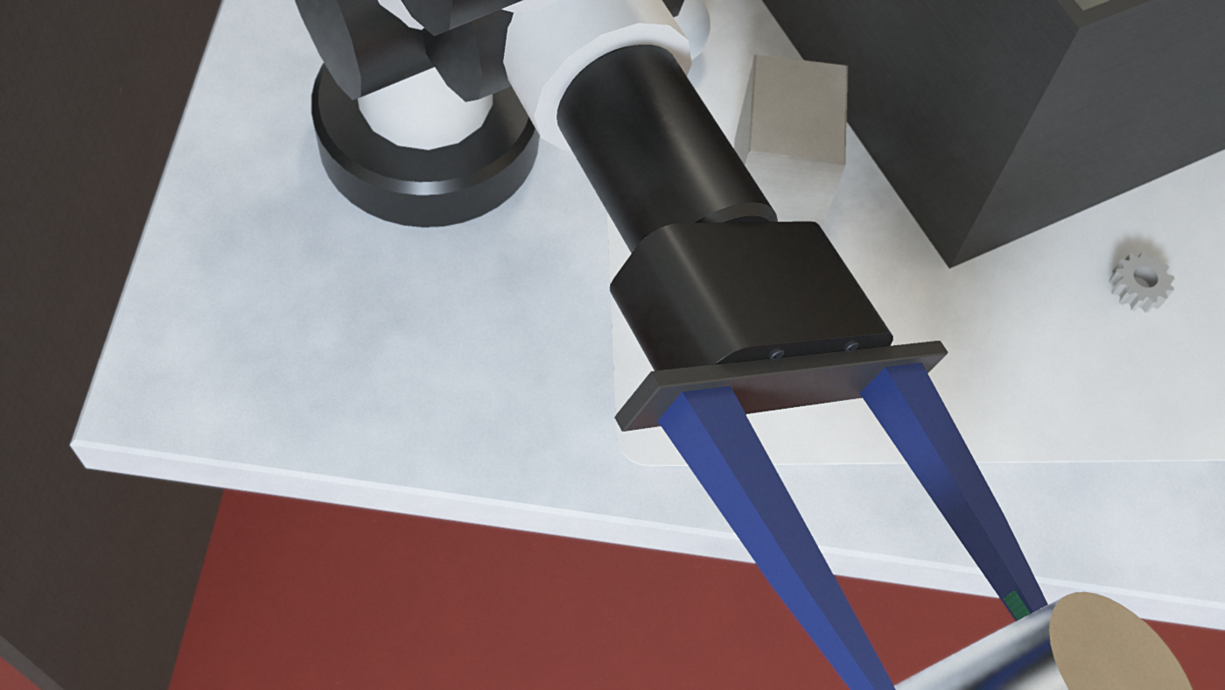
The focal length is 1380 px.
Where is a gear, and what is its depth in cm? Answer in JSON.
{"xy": [1137, 291], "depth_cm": 64.1}
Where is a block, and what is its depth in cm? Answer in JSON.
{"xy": [794, 134], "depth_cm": 60.1}
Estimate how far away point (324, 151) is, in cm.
63.0
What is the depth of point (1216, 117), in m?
0.650
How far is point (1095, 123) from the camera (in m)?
0.585
